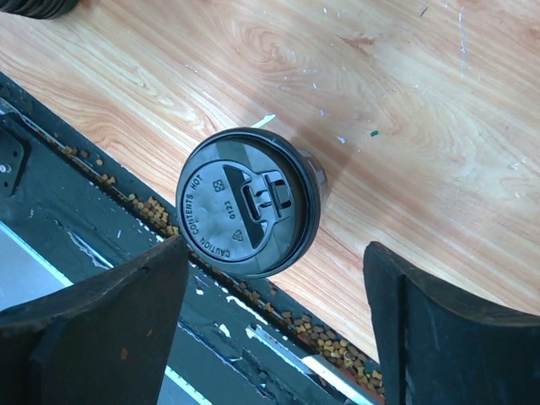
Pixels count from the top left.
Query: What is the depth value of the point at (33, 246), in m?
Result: Depth: 0.426 m.
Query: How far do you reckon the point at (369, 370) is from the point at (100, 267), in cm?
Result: Roughly 28.9 cm in a straight line.
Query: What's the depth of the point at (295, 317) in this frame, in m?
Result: Looks like 0.341 m.
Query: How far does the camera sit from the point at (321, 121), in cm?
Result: That's 28.2 cm.
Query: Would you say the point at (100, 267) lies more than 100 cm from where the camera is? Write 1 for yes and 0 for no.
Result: 0
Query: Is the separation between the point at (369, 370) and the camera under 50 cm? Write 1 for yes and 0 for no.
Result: 1
